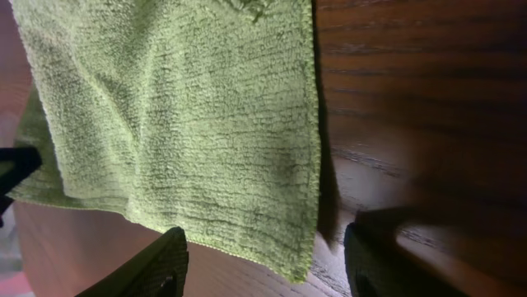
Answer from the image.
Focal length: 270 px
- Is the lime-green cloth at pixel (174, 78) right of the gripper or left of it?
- left
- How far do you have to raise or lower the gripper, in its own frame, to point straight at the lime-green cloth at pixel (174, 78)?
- up 0.045 m
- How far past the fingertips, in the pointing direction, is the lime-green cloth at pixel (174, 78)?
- about 0.075 m
